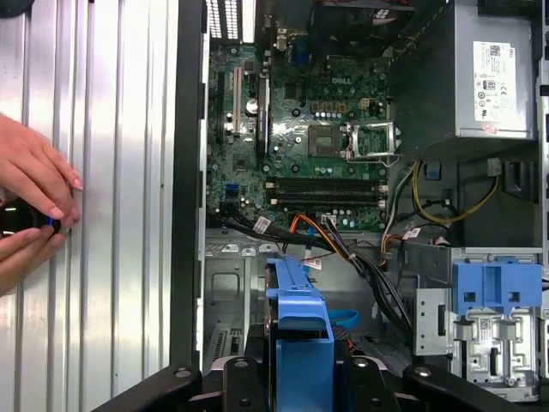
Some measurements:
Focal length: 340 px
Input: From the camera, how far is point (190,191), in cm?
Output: 28.3 centimetres.
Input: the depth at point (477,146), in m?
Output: 0.356 metres.
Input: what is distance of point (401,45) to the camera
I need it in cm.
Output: 41.8 centimetres.
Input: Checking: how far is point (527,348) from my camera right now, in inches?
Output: 12.4 inches.
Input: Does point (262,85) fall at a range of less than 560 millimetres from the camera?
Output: Yes.
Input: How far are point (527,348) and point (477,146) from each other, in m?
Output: 0.201 metres.
